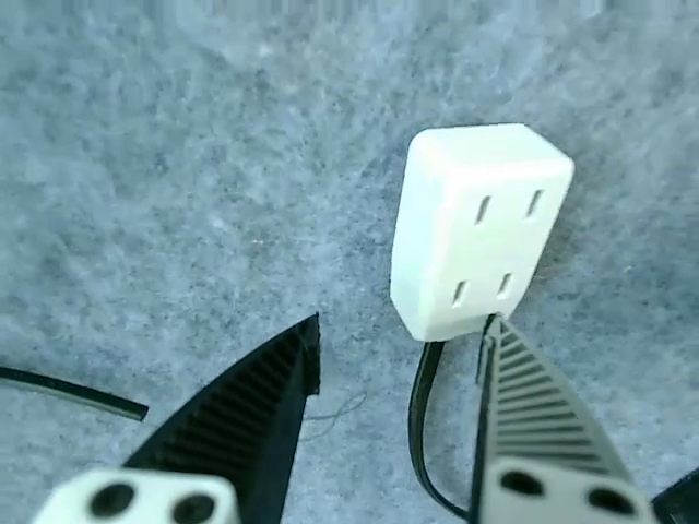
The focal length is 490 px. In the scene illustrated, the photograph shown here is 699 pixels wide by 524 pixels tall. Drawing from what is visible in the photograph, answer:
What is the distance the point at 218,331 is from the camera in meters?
0.139

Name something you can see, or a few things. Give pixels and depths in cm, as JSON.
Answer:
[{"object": "white outlet block", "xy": [476, 229], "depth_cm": 10.0}]

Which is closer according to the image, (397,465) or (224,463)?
(224,463)

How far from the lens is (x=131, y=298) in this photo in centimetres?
13.1

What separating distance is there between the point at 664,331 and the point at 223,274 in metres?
0.124

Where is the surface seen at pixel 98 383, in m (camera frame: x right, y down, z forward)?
(-0.076, 0.037, 0.151)

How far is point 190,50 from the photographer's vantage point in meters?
0.095

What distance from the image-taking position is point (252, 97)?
10.1 cm

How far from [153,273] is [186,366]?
34 mm

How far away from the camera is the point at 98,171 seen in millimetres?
110

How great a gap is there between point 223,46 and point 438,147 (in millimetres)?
46

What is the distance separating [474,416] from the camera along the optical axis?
16.2cm

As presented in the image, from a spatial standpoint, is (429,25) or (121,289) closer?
(429,25)

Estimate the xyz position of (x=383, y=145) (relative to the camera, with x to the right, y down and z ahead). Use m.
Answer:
(0.008, -0.025, 0.108)

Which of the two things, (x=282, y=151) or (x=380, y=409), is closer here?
(x=282, y=151)

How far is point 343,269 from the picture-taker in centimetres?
12.7

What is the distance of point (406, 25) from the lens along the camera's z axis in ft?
0.307

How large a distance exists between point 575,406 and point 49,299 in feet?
0.420
